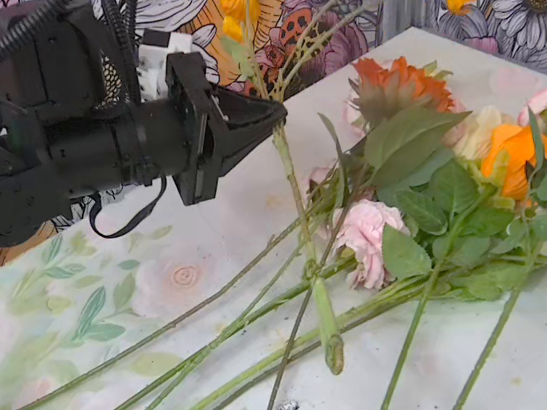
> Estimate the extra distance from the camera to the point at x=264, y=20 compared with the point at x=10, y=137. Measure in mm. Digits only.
392
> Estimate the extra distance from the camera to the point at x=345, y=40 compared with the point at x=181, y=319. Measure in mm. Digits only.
341
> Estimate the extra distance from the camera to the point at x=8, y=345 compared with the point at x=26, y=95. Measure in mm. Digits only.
160
